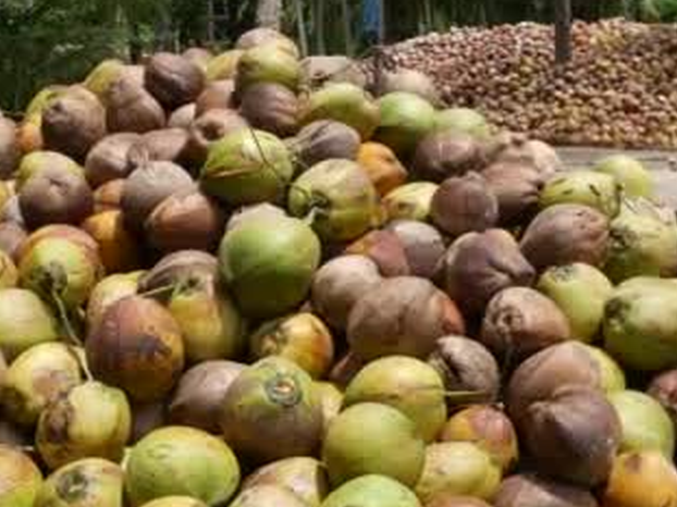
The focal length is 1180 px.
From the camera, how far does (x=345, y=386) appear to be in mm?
2745

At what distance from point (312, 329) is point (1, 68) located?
802 cm

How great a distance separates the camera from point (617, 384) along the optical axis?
8.97 feet

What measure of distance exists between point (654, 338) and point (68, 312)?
4.61ft

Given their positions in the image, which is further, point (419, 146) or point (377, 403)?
point (419, 146)

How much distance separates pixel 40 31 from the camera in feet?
34.2

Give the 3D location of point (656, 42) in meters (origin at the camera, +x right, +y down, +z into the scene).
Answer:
(4.56, -3.03, 17.01)

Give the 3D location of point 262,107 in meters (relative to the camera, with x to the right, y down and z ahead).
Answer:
(-0.22, -0.42, 3.39)

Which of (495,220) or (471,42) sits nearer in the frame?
(495,220)

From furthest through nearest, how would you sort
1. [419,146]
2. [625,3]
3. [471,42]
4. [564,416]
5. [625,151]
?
[625,3] → [471,42] → [625,151] → [419,146] → [564,416]

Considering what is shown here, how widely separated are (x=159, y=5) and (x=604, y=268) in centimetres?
1081

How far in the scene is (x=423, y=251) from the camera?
9.94 feet

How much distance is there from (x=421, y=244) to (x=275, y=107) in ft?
2.17

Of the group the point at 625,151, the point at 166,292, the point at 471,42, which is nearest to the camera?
the point at 166,292

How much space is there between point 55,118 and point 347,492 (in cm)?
172

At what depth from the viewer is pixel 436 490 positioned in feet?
7.93

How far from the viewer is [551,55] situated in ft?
61.0

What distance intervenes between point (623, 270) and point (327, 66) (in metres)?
1.21

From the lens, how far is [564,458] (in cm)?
240

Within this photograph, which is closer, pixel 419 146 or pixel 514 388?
pixel 514 388

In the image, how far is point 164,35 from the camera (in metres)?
21.5

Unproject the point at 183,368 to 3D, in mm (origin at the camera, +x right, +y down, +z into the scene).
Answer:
(-353, 263, 2702)

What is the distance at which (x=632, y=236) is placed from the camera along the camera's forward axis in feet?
10.1
